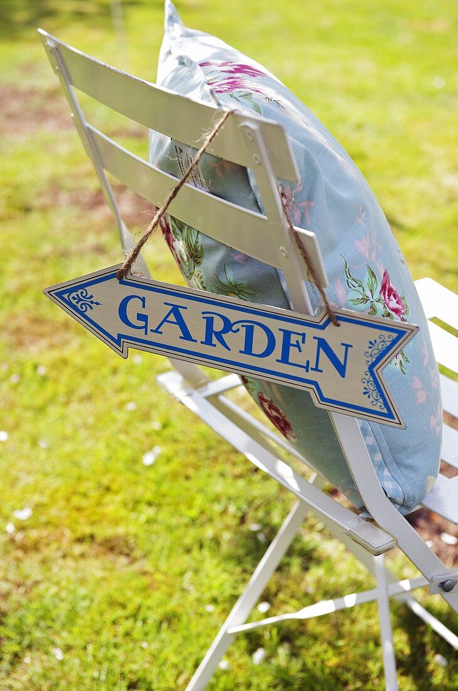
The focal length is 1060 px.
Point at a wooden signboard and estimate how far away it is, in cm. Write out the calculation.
Pixel: (245, 339)
Opposite edges: (46, 289), (381, 370)
Size in the image = sqrt((381 - 46)^2 + (370 - 289)^2) = 345 px
Actual size: about 33.0 cm
Distance from the camera = focal length * actual size / size in the image = 1060 * 33.0 / 345 = 101.4 cm
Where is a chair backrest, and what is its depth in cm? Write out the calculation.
Pixel: (190, 129)
Opposite edges: (39, 32), (325, 272)
Size in the image = sqrt((325 - 39)^2 + (272 - 32)^2) = 373 px
Actual size: about 34.9 cm
Distance from the camera = focal length * actual size / size in the image = 1060 * 34.9 / 373 = 99.2 cm
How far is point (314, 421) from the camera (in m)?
1.114
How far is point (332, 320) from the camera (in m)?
0.981
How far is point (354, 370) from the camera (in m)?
1.003
